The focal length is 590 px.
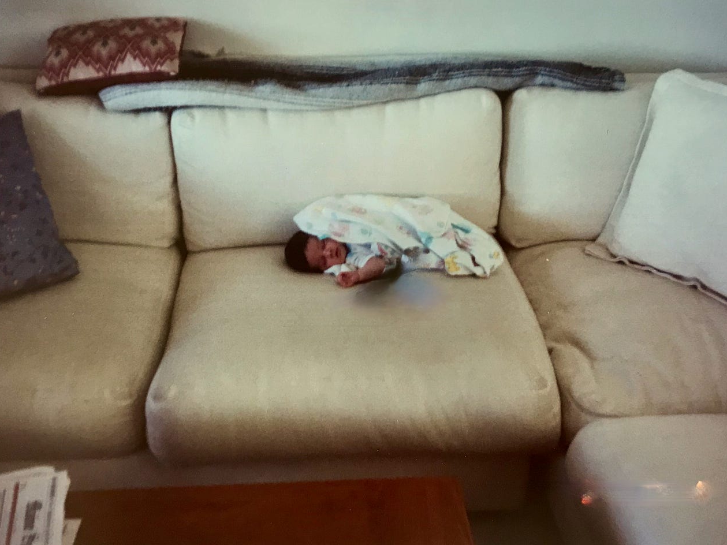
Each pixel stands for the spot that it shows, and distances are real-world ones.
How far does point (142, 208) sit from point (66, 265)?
25 cm

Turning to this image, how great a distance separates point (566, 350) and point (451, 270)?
341 millimetres

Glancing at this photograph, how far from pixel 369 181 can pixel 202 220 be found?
0.46 meters

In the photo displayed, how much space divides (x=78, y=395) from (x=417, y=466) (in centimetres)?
71

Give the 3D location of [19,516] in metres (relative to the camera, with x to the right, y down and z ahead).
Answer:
(-0.50, 0.35, 0.87)

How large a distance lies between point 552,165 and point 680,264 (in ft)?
1.35

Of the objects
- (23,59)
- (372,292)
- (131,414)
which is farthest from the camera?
(23,59)

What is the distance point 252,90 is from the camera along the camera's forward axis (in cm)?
154

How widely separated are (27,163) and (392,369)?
99cm

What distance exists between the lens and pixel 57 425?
46.3 inches

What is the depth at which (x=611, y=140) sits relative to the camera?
1562 millimetres

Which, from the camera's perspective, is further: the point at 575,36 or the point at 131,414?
the point at 575,36

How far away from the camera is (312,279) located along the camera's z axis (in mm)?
1487

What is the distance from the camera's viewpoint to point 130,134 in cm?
154

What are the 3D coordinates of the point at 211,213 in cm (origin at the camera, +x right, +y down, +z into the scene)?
(-40, -16, 159)

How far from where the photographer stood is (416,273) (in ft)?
4.89

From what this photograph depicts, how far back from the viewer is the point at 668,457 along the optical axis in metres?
1.01

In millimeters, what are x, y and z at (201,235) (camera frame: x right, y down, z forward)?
(-439, -101, 1620)

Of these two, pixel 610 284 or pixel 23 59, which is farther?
pixel 23 59

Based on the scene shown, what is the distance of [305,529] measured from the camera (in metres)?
0.88

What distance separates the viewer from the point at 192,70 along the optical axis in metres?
1.69

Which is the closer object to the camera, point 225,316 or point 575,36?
point 225,316

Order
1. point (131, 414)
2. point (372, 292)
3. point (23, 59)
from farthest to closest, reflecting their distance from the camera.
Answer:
point (23, 59) > point (372, 292) > point (131, 414)
